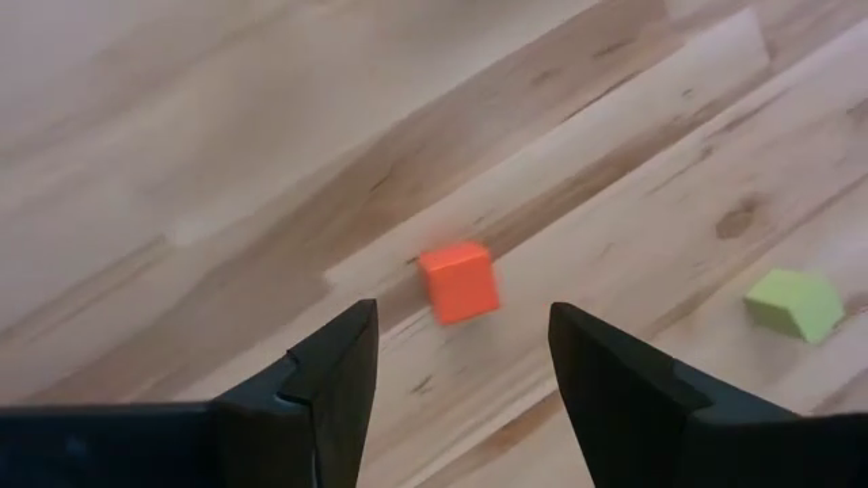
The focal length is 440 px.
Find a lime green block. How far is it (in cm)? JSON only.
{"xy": [796, 301], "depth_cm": 25.2}
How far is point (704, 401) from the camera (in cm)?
6.1
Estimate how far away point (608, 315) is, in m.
0.25
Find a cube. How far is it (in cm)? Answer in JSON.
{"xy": [457, 279], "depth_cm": 20.0}
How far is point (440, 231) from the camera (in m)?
0.22
